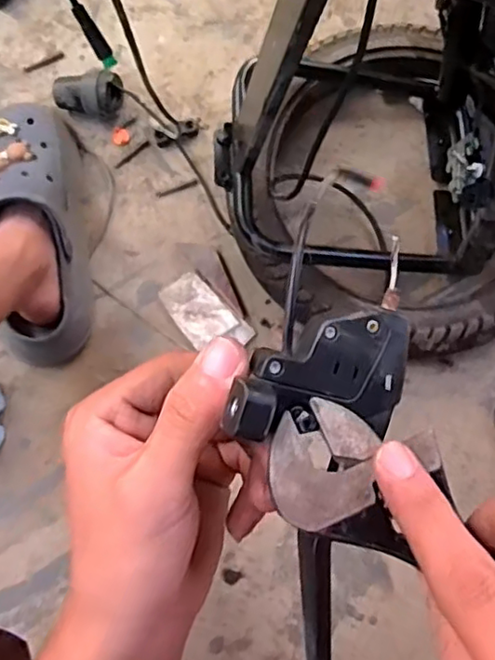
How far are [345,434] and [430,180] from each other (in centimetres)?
53.2

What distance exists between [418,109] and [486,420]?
35.4 centimetres

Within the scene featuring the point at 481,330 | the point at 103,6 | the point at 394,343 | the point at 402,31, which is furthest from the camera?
the point at 103,6

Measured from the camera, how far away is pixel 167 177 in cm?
68.3

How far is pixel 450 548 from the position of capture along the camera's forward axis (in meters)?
0.175

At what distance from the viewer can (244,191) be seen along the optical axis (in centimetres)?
56.5

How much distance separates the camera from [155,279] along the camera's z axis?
665 millimetres

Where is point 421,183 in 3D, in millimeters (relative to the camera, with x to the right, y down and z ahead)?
(194, -162, 668)

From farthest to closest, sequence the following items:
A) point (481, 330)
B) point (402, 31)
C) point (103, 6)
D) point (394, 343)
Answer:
point (103, 6), point (402, 31), point (481, 330), point (394, 343)

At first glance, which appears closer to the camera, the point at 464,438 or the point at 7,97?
the point at 464,438

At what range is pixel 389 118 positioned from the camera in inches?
27.07

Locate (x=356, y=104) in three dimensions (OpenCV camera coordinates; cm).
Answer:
(12.5, -25.8, 68.8)

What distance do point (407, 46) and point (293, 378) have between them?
0.557m

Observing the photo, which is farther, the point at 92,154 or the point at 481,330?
the point at 92,154

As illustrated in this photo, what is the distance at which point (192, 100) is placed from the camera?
0.704 meters

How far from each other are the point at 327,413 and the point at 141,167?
53.9 cm

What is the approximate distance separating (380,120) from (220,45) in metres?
0.216

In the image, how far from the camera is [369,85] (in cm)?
69.0

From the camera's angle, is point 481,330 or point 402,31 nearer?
point 481,330

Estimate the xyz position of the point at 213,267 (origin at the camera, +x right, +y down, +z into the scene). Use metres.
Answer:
(-0.036, -0.066, 0.651)

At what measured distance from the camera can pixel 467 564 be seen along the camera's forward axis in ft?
0.560

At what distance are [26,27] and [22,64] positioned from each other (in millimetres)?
52

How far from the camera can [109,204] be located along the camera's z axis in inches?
26.43
